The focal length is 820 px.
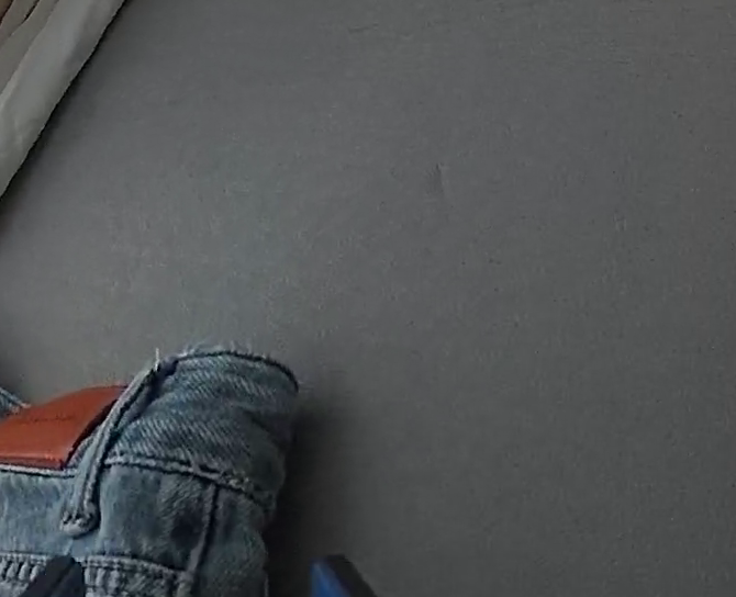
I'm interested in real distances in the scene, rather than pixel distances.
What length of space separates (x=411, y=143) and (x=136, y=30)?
0.176 metres

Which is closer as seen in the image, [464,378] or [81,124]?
[464,378]

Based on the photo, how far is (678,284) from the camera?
0.178m

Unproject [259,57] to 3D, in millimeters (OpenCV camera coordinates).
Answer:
(-37, -88, 289)

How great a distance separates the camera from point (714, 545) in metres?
0.151

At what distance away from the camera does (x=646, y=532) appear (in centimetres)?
16.0

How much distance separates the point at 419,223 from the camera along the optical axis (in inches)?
8.77

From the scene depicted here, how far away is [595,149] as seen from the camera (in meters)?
0.203

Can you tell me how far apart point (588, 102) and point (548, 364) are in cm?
7.3

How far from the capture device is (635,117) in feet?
0.658

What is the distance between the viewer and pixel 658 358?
17.4 cm

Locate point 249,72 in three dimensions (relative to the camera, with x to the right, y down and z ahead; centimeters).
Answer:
(-4.1, -8.3, 28.9)

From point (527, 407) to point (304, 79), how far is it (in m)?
0.143

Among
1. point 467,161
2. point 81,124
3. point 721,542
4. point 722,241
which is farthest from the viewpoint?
point 81,124

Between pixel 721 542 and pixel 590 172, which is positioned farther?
pixel 590 172

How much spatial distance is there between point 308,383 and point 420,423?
37 mm

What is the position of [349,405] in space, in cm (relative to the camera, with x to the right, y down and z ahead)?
(-0.4, 2.7, 21.0)

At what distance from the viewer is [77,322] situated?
0.283 metres

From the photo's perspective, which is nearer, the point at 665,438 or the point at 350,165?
the point at 665,438

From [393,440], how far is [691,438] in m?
0.073

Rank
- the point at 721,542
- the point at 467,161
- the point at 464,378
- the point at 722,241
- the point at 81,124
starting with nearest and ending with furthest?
1. the point at 721,542
2. the point at 722,241
3. the point at 464,378
4. the point at 467,161
5. the point at 81,124

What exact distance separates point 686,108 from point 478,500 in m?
0.110

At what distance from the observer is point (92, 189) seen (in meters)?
0.311
